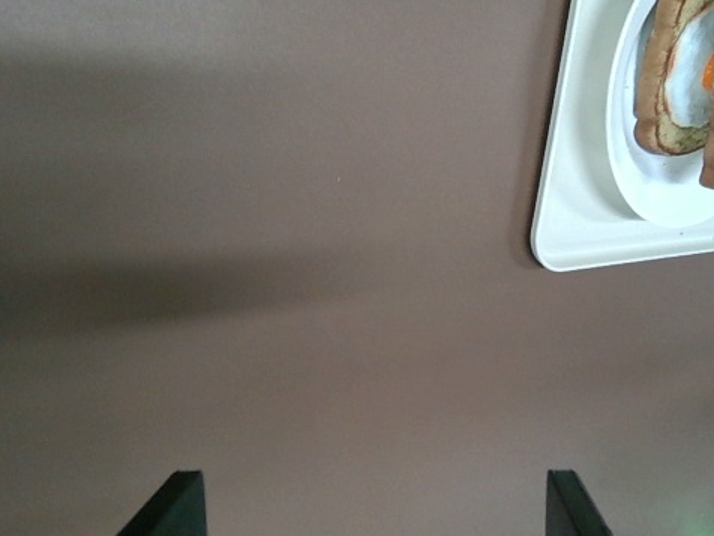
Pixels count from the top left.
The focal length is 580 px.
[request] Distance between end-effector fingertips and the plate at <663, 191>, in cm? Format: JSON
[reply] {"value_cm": 38.3}
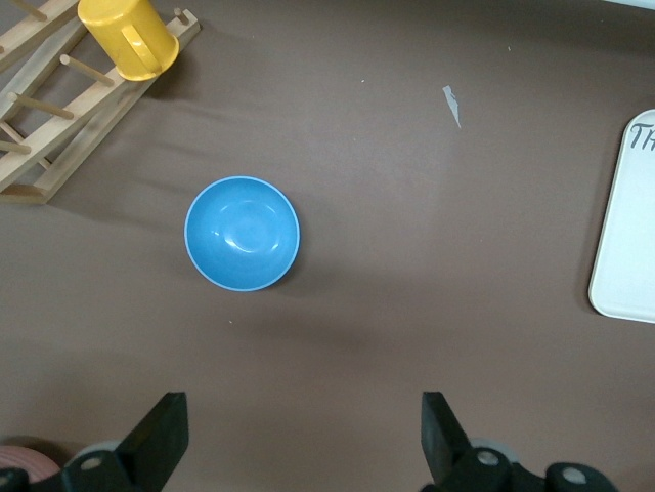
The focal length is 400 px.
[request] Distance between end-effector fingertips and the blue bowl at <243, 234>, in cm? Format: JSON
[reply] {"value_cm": 36.3}
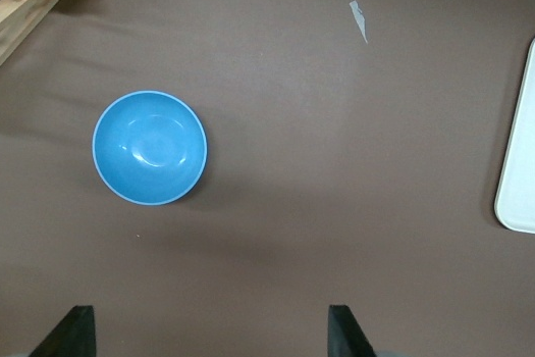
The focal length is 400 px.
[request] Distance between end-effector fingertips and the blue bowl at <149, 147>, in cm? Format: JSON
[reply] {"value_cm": 36.3}
